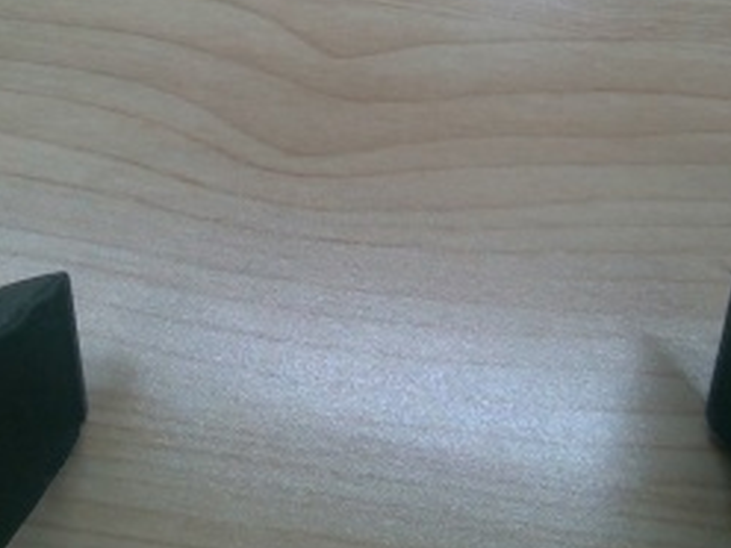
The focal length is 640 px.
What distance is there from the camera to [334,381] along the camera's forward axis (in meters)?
0.099

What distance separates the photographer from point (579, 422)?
9.8cm

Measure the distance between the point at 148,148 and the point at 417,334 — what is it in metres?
0.059

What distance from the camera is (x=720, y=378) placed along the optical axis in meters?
0.086

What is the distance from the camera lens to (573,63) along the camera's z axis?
127mm

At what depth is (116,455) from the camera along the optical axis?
9.3 centimetres

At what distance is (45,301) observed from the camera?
73 millimetres

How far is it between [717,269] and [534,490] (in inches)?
1.96

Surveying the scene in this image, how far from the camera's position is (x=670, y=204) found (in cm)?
11.5

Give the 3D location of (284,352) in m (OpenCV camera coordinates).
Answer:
(-0.013, 0.012, 0.101)

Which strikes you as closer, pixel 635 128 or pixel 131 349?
pixel 131 349

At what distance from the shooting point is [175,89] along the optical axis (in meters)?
0.122

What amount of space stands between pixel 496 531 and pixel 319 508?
0.025 metres

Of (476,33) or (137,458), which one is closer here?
(137,458)

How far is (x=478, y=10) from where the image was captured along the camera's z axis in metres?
0.132

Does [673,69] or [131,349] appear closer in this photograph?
[131,349]

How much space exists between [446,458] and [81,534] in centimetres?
5.3

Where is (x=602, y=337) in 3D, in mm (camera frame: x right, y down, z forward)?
(38, 10, 104)

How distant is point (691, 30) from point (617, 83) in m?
0.023

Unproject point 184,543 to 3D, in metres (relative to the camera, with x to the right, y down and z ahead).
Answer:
(-0.025, 0.038, 0.089)

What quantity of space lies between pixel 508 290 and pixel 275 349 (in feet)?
0.129
